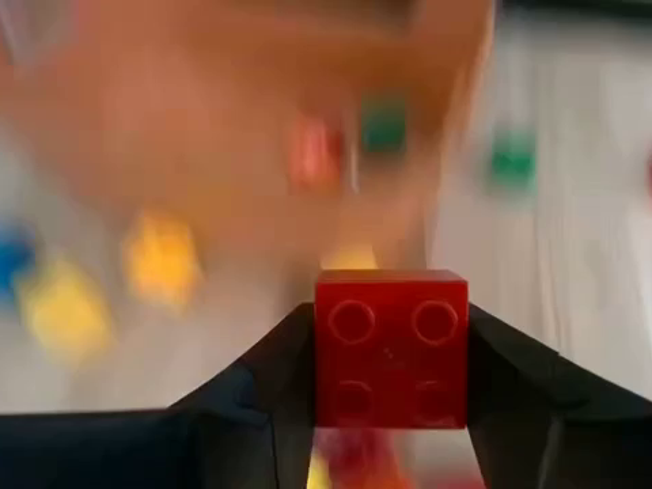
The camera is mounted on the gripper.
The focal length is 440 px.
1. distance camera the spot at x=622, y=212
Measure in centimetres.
It's roughly 29.3 centimetres from the lens.
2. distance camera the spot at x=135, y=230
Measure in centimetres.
It's roughly 29.9 centimetres from the lens.
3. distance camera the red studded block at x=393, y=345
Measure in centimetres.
It's roughly 8.6 centimetres from the lens.
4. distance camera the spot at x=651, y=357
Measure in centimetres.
It's roughly 24.4 centimetres from the lens.
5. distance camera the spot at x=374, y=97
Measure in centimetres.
It's roughly 33.9 centimetres from the lens.
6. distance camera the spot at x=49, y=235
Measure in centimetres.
It's roughly 29.8 centimetres from the lens.
